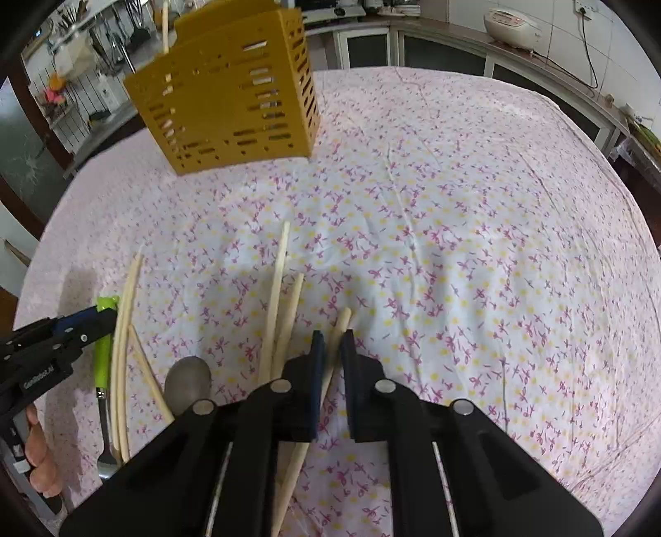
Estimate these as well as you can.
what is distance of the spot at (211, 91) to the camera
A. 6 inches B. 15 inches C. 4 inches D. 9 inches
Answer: A
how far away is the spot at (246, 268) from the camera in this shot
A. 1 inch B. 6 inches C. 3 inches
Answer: B
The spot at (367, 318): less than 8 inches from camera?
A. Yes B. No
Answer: A
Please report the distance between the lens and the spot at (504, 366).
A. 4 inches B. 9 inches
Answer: A
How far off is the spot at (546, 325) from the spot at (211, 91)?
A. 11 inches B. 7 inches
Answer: A
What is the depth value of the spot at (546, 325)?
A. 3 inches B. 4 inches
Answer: B
